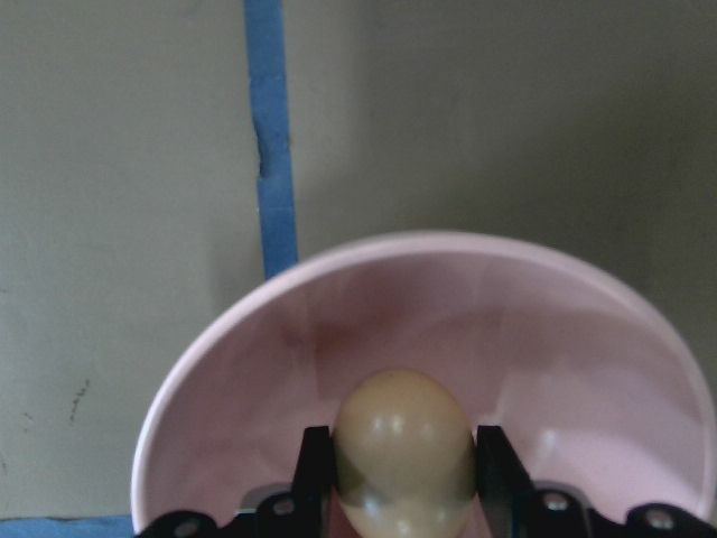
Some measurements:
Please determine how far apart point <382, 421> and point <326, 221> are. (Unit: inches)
roughly 2 in

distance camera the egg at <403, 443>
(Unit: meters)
roughly 0.14 m

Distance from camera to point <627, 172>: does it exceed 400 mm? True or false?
false

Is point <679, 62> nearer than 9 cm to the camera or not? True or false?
false

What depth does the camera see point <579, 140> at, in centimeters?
roughly 15 cm

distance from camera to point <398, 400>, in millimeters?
roughly 143 mm

